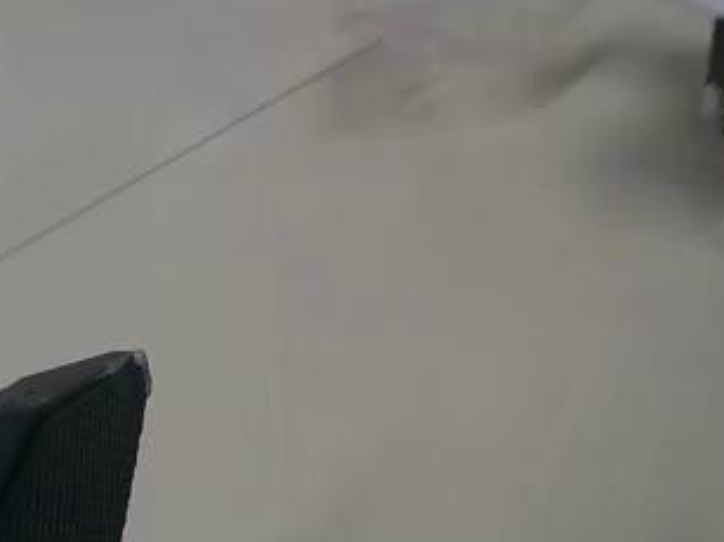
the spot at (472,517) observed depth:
19.0 cm
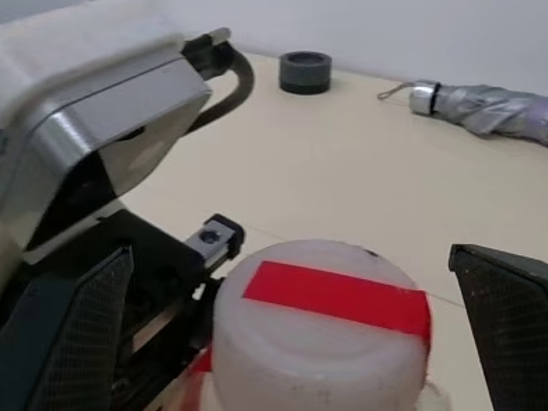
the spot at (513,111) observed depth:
55.2 cm
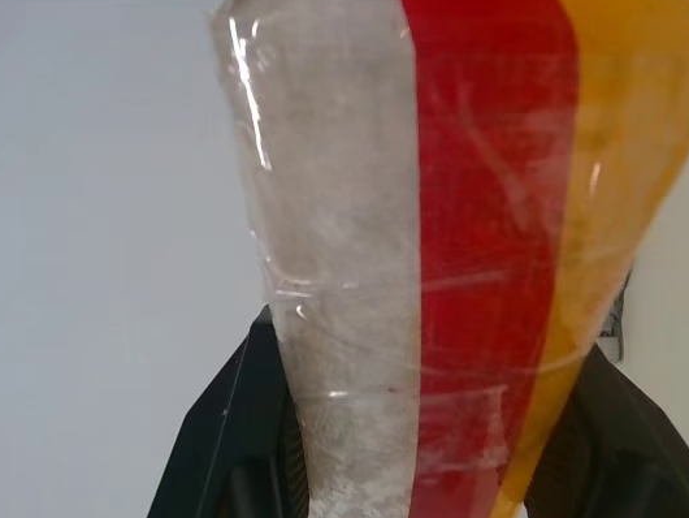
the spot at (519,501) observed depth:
7.3 cm
